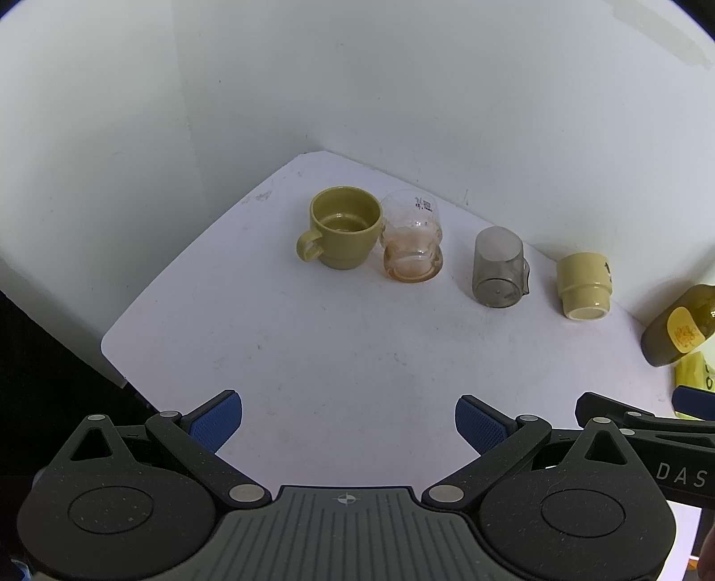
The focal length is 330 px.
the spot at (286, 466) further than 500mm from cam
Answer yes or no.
No

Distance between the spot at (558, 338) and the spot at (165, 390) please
53.5cm

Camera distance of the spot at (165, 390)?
35.0cm

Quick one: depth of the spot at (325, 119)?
53.1cm

